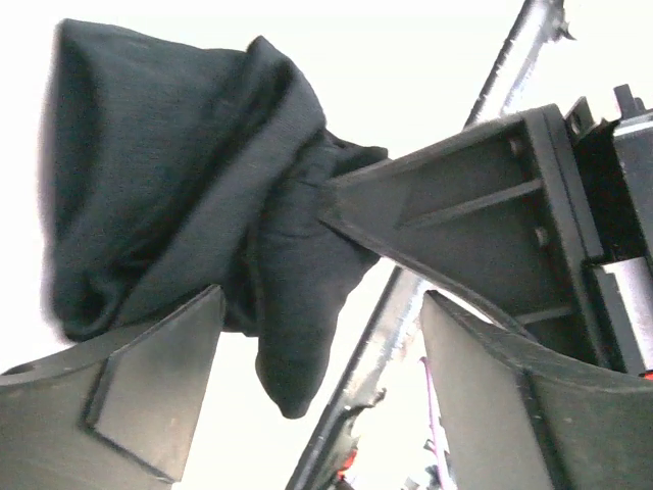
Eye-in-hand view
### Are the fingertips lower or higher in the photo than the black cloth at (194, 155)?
Lower

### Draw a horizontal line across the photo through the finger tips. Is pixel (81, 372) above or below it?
Below

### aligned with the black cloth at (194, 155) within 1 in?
Nope

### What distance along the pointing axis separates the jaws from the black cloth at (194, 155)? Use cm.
1.7 cm

